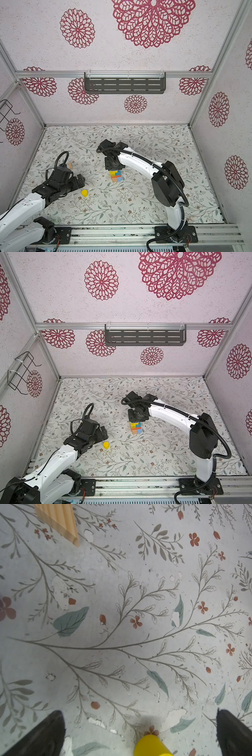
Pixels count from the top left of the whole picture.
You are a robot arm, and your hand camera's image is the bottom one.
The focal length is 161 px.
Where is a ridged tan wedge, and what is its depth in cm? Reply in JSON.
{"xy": [57, 511], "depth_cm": 13.3}
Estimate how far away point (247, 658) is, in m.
0.214
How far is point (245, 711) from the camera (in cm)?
20.5
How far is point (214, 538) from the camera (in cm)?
21.2
